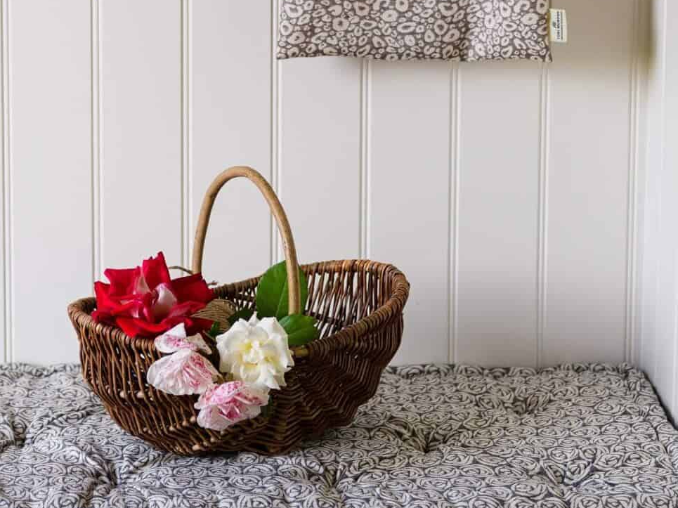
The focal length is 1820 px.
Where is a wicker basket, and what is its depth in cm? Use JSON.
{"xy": [313, 372], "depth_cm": 223.7}
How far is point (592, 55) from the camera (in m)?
2.631
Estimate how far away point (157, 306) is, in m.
2.265
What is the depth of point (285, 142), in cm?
264.6
